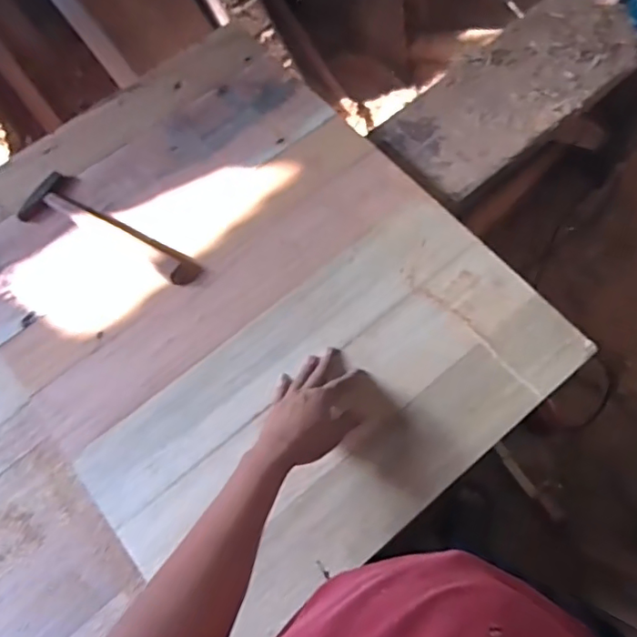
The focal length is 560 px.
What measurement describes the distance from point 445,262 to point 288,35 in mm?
782

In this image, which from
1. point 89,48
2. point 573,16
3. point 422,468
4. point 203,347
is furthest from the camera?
point 89,48

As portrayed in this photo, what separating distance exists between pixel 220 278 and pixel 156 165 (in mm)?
225

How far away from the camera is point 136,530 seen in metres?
0.708

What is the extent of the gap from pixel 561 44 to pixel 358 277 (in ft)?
1.901

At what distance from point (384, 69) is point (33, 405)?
1.264m

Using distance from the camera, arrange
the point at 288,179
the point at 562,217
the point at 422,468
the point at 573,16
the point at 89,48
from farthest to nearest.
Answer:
the point at 562,217 > the point at 89,48 > the point at 573,16 > the point at 288,179 > the point at 422,468

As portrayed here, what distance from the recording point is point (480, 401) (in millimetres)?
723

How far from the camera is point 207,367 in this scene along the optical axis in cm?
76.6

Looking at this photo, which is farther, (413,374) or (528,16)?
(528,16)

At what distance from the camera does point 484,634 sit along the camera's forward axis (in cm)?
34.0

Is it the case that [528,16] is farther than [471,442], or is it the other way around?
[528,16]

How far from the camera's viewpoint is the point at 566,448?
1.379m

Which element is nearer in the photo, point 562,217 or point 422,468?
point 422,468

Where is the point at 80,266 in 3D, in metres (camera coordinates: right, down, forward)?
(-0.342, -0.075, 0.814)

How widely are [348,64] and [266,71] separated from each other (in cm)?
68.0

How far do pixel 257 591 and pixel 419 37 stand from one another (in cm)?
149.4

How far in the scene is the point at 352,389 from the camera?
717mm

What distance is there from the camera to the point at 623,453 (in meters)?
1.443

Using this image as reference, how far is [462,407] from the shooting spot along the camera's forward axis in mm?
722

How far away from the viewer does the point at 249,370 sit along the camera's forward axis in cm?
75.5

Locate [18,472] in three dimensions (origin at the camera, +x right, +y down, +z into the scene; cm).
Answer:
(-39.8, 20.5, 76.2)

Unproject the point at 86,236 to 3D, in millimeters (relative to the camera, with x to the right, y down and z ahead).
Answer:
(-341, -121, 832)
